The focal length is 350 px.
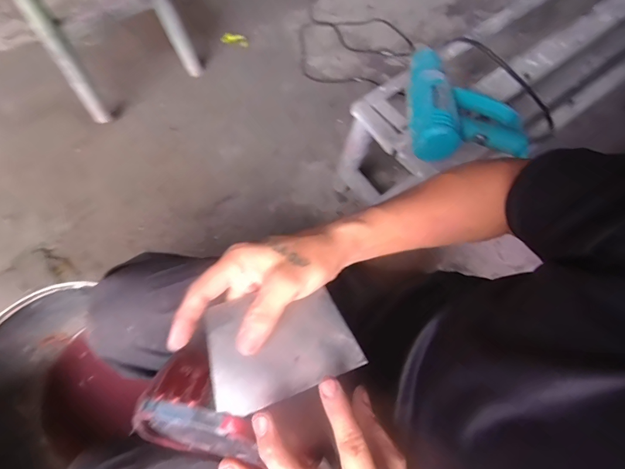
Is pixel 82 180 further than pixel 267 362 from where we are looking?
Yes

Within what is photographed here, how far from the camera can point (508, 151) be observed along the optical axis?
562 mm

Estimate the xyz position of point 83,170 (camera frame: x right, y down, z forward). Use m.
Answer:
(-0.735, -0.204, 1.167)

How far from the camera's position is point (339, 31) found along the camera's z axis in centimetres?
122.9

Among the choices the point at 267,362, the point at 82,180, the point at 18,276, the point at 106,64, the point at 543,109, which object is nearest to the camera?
the point at 267,362

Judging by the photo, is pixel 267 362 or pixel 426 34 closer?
pixel 267 362

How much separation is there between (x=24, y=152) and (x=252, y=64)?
802 millimetres

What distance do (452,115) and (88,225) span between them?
1039 millimetres

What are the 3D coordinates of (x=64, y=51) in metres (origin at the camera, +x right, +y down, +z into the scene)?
(-0.638, -0.471, 0.938)

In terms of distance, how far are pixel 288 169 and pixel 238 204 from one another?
0.18 metres

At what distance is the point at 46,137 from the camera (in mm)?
1208

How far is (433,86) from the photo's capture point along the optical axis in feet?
1.86

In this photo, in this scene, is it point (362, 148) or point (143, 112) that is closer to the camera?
point (362, 148)

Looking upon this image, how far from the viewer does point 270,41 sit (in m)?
1.28

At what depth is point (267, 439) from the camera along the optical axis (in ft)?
0.78

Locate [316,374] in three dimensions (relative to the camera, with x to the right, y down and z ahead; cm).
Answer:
(0.3, 11.5, 28.7)

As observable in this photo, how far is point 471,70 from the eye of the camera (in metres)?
1.08

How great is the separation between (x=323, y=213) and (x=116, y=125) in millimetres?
767

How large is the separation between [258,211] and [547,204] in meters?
0.81

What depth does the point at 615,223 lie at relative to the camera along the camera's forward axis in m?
0.27

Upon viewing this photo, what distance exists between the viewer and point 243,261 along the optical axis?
0.29 meters

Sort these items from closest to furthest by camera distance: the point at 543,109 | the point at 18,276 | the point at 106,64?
the point at 543,109 < the point at 18,276 < the point at 106,64

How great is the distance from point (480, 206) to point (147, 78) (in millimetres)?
1385
